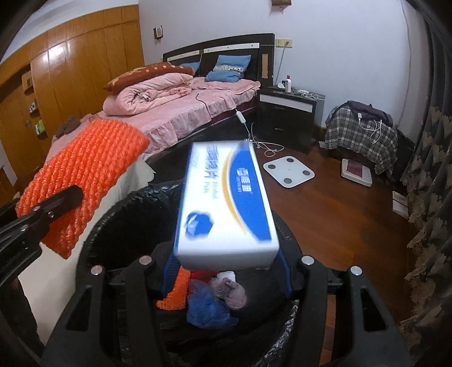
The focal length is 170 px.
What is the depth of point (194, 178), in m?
0.115
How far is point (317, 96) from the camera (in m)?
1.100
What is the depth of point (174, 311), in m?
0.226
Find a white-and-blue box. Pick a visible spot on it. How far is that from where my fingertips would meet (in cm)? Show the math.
Where the fingertips would meet: at (228, 232), depth ≈ 12.9 cm
White-and-blue box: at (225, 229), depth ≈ 8.8 cm
Forward = object depth − fingertip depth = 8.8 − 12.9 = -4.1 cm
Right of the fingertips ≈ -0.2 cm
Down from the fingertips ≈ -1.3 cm
Distance = √(forward² + right² + down²) = √((-4.1)² + (-0.2)² + (-1.3)²) = 4.3 cm
